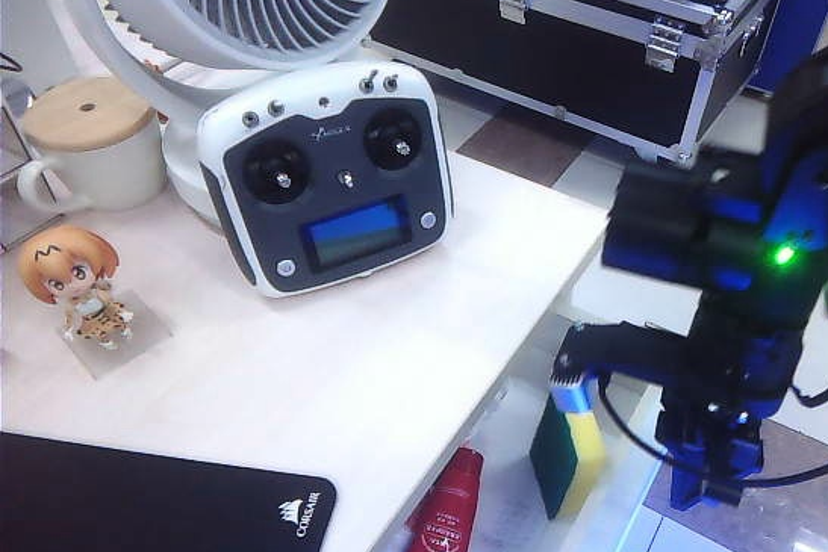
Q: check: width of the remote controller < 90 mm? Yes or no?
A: No.
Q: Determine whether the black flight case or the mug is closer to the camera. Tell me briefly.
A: The mug is closest.
